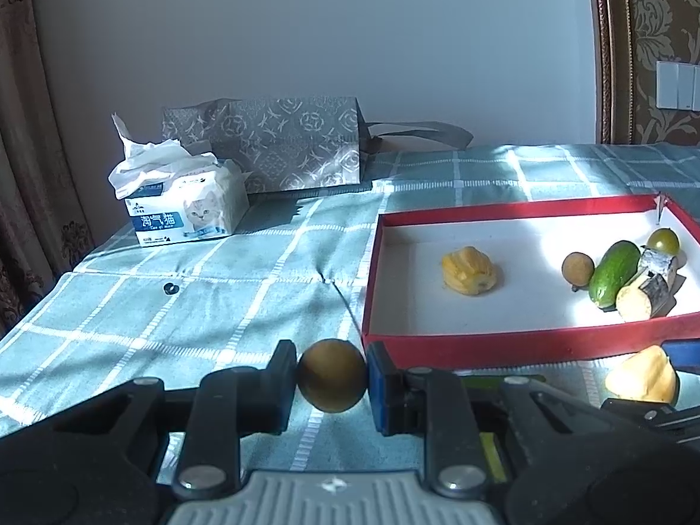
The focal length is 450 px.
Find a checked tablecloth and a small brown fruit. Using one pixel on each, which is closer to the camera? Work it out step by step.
Checked tablecloth: pixel (227, 293), depth ≈ 40.6 cm
Small brown fruit: pixel (332, 382), depth ≈ 12.5 cm
Compare the depths: 12.5 < 40.6
Closer: small brown fruit
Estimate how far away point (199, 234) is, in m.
0.515
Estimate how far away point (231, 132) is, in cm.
58.6
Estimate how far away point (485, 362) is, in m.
0.269
